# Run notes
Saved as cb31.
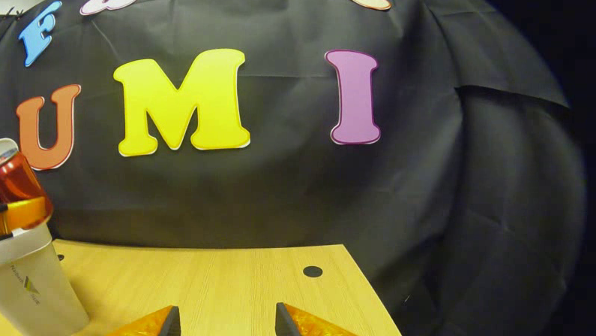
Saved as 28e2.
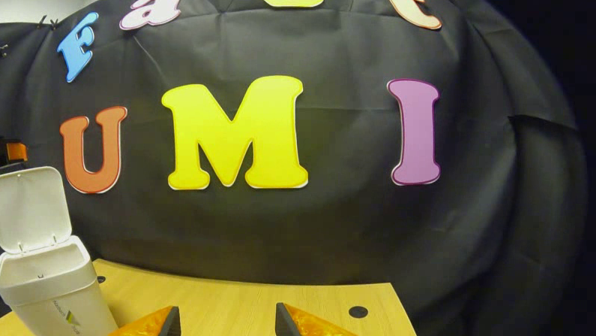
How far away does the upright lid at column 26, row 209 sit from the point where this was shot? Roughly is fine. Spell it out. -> two hundred forty-two millimetres
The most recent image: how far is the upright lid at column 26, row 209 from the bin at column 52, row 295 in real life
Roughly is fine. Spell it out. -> two hundred fifty millimetres
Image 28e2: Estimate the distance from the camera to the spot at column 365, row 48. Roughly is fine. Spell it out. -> five hundred seventy-six millimetres
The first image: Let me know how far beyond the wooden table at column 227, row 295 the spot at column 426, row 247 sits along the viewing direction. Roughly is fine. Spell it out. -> three hundred one millimetres
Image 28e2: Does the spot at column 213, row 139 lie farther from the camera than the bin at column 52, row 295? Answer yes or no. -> yes
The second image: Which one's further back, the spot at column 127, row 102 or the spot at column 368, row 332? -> the spot at column 127, row 102
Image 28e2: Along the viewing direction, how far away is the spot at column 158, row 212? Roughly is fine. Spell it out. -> five hundred sixty-three millimetres
